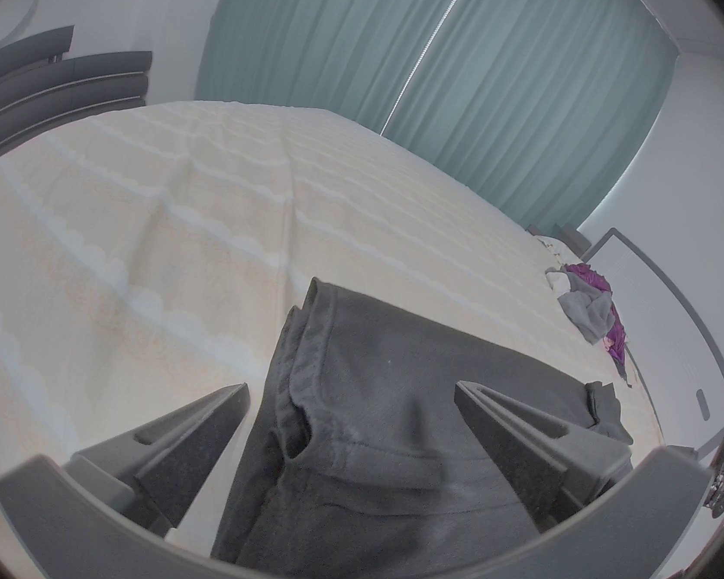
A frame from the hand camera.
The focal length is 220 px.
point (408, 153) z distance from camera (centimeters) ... 94.5
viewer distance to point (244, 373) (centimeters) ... 9.6
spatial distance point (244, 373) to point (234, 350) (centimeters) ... 1.3
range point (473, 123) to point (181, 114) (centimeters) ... 152.9
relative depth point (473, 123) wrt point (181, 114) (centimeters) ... 85.9
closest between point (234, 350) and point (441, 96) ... point (234, 350)
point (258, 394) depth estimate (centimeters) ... 9.4
